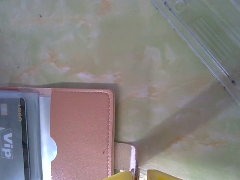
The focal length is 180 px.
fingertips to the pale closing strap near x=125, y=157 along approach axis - 4 centimeters
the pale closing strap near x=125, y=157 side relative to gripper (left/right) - left
